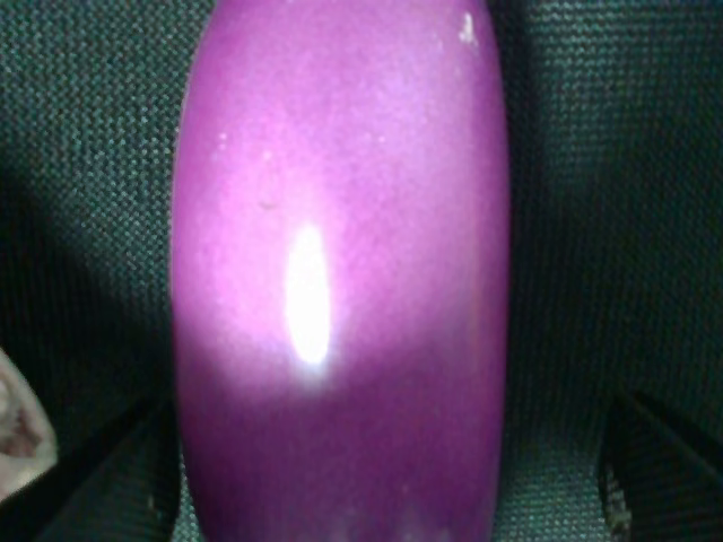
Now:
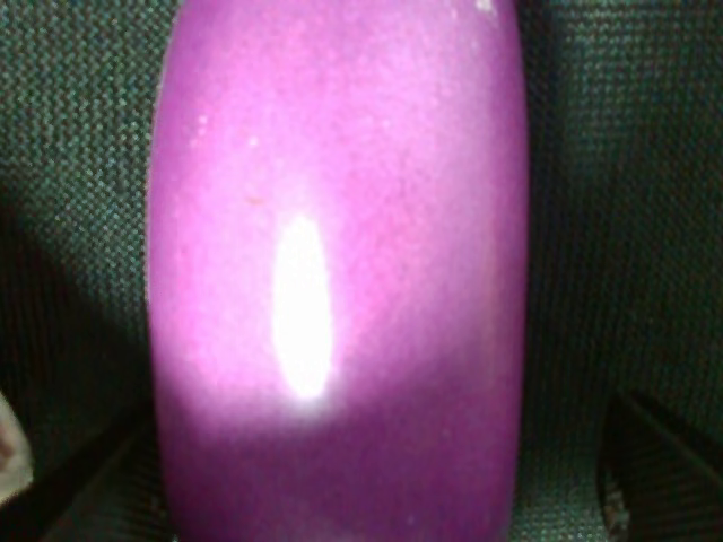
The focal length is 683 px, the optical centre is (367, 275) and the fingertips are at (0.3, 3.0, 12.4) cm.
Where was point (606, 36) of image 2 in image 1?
[581, 60]
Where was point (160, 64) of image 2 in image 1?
[181, 87]
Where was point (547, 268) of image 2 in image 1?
[530, 270]
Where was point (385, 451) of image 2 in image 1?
[382, 427]
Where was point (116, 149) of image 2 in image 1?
[138, 162]
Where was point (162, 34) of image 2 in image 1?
[180, 58]
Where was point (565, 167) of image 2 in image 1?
[546, 178]
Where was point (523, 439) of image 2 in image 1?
[508, 426]
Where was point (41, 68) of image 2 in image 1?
[70, 88]
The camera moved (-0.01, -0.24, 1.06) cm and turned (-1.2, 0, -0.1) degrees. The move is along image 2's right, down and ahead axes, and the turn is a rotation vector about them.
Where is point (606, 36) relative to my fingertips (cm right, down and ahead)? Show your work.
Match in image 1: (581, 60)
Lens distortion: small
Corrected for the turn = (581, 60) rotated by (1.2, 0, 0.1) degrees = (583, 45)
Parallax in x = 583 − 606 = -23 px
Pixels from centre = 583 − 367 = 216 px
Depth = (focal length × move right − pixels from centre × move ahead) / parallax = (683 × (-0.01) − 216 × 1.06) / (-23) = (-6.83 − 228.96) / (-23) = -235.79 / (-23) = 10.3 cm
Right of the camera = (x − centre x) × depth / focal length = (606 − 367) × 10.3 / 683 = 3.6 cm
Down from the camera = (y − centre y) × depth / focal length = (36 − 275) × 10.3 / 683 = -3.6 cm
Offset = (right, down, depth) − fingertips = (3.6, -3.6, 10.3) − (0.3, 3.0, 12.4) = (3.3, -6.6, -2.1) cm
Between the fingers? no
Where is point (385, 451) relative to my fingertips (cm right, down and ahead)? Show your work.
Match in image 1: (382, 427)
Lens distortion: small
Corrected for the turn = (382, 427) rotated by (1.2, 0, 0.1) degrees = (382, 412)
Parallax in y = 412 − 451 = -39 px
Pixels from centre = 412 − 275 = 137 px
Depth = (focal length × move down − pixels from centre × move ahead) / parallax = (683 × (-0.24) − 137 × 1.06) / (-39) = (-163.92 − 145.22) / (-39) = -309.14 / (-39) = 7.9 cm
Right of the camera = (x − centre x) × depth / focal length = (385 − 367) × 7.9 / 683 = 0.2 cm
Down from the camera = (y − centre y) × depth / focal length = (451 − 275) × 7.9 / 683 = 2.0 cm
Offset = (right, down, depth) − fingertips = (0.2, 2.0, 7.9) − (0.3, 3.0, 12.4) = (-0.1, -1.0, -4.5) cm
Between the fingers? no
